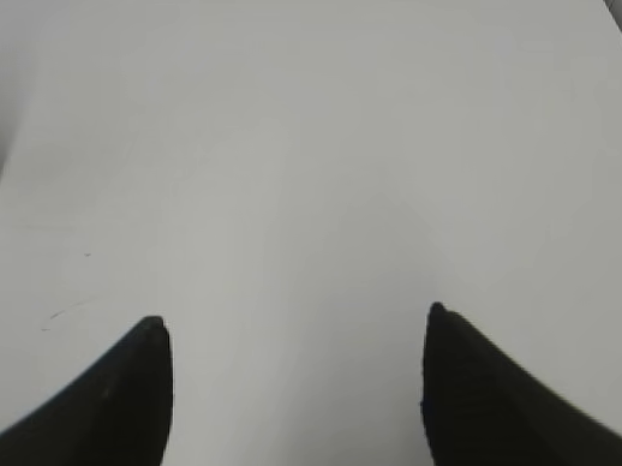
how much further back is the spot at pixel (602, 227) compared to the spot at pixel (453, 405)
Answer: about 11.9 inches
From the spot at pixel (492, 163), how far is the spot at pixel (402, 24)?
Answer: about 6.8 inches
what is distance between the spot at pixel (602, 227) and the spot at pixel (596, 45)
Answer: about 7.7 inches
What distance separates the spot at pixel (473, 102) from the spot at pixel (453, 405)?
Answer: about 16.1 inches
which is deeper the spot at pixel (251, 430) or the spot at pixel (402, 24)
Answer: the spot at pixel (402, 24)
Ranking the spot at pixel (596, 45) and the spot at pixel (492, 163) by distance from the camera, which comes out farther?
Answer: the spot at pixel (596, 45)
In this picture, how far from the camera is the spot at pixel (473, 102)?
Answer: about 18.7 inches
